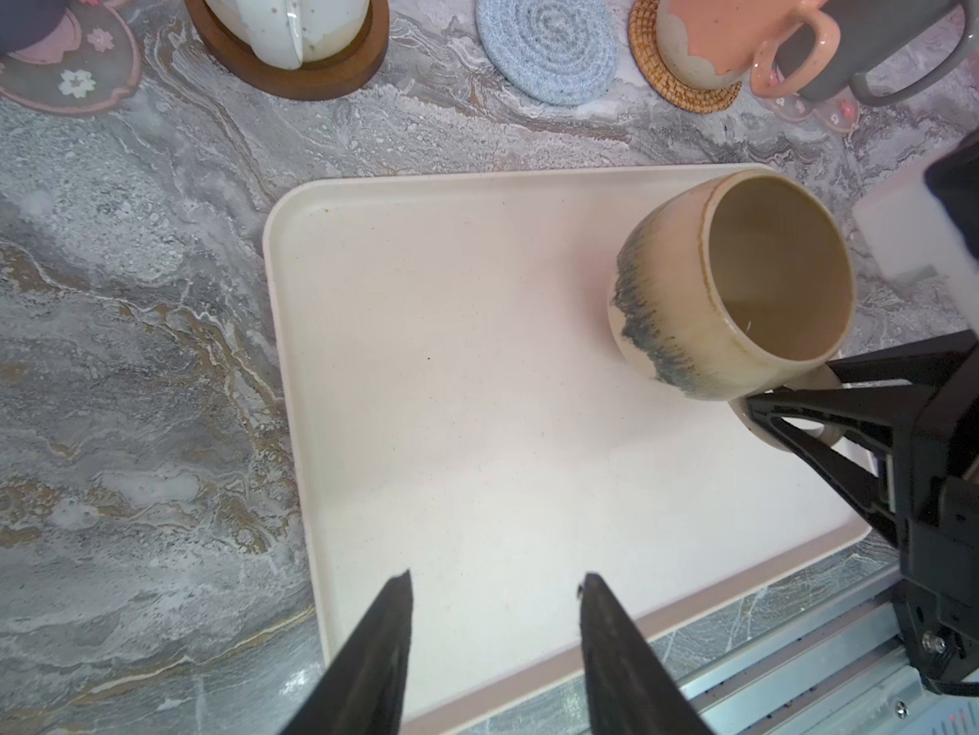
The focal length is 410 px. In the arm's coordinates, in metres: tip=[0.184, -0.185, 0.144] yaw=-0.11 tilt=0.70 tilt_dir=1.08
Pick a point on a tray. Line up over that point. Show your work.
Tray: pixel (498, 465)
Spot straight below the gripper: (417, 507)
Gap right in the image ≈ 0.046 m
Gap up in the image ≈ 0.019 m
Image right, in the arm's axes = (cos(yaw), sin(yaw)) = (cos(-0.11), sin(-0.11)) = (0.994, -0.110)
Image up, in the arm's axes = (-sin(yaw), cos(yaw)) = (0.110, 0.994)
Move = gap right × image right + gap up × image up = 0.046 × (0.994, -0.110) + 0.019 × (0.110, 0.994) = (0.048, 0.014) m
Target = tip + move = (0.184, -0.185) + (0.048, 0.014) = (0.232, -0.171) m
Distance to move = √(0.048² + 0.014²) = 0.050 m
Lined up before moving (within 0.02 m)? 0.050 ≥ 0.02, so no
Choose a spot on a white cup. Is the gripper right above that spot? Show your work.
White cup: pixel (295, 32)
Spot straight below the gripper: (417, 507)
Gap right in the image ≈ -0.067 m
Gap up in the image ≈ 0.208 m
Image right, in the arm's axes = (cos(yaw), sin(yaw)) = (cos(-0.11), sin(-0.11)) = (0.994, -0.110)
Image up, in the arm's axes = (-sin(yaw), cos(yaw)) = (0.110, 0.994)
Move = gap right × image right + gap up × image up = -0.067 × (0.994, -0.110) + 0.208 × (0.110, 0.994) = (-0.044, 0.214) m
Target = tip + move = (0.184, -0.185) + (-0.044, 0.214) = (0.140, 0.029) m
Distance to move = √((-0.044)² + 0.214²) = 0.218 m
Lined up (within 0.02 m)? 0.218 ≥ 0.02, so no
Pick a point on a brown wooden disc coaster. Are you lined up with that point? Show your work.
Brown wooden disc coaster: pixel (331, 78)
Spot straight below the gripper: (417, 507)
Gap right in the image ≈ -0.055 m
Gap up in the image ≈ 0.224 m
Image right, in the arm's axes = (cos(yaw), sin(yaw)) = (cos(-0.11), sin(-0.11)) = (0.994, -0.110)
Image up, in the arm's axes = (-sin(yaw), cos(yaw)) = (0.110, 0.994)
Move = gap right × image right + gap up × image up = -0.055 × (0.994, -0.110) + 0.224 × (0.110, 0.994) = (-0.030, 0.229) m
Target = tip + move = (0.184, -0.185) + (-0.030, 0.229) = (0.154, 0.044) m
Distance to move = √((-0.030)² + 0.229²) = 0.231 m
Lined up (within 0.02 m)? 0.231 ≥ 0.02, so no
